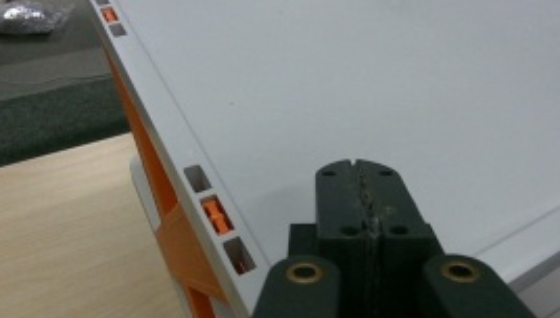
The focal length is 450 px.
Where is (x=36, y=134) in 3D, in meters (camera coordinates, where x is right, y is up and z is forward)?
(-0.663, 0.065, 1.290)

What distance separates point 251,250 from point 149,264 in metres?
0.222

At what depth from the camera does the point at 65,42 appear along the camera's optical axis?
5.363 ft

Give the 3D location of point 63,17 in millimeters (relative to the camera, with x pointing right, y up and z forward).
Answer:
(-794, 521, 1739)

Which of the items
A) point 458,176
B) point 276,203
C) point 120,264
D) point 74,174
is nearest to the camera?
point 276,203

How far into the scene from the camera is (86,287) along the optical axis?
11.31 inches

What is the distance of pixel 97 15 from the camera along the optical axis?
0.179 m

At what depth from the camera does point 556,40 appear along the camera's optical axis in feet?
0.585

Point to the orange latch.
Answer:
(212, 216)

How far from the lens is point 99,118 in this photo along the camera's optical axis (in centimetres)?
134.6

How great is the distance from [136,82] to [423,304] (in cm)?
11.4

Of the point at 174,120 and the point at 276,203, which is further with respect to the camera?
the point at 174,120

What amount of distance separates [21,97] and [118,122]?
321mm

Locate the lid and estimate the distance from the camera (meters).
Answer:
[418, 63], 0.164 meters

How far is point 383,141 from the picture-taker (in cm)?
13.5

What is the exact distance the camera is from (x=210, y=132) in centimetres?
13.4

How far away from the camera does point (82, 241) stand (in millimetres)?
312

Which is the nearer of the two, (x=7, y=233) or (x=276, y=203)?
(x=276, y=203)

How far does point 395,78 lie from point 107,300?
0.222m
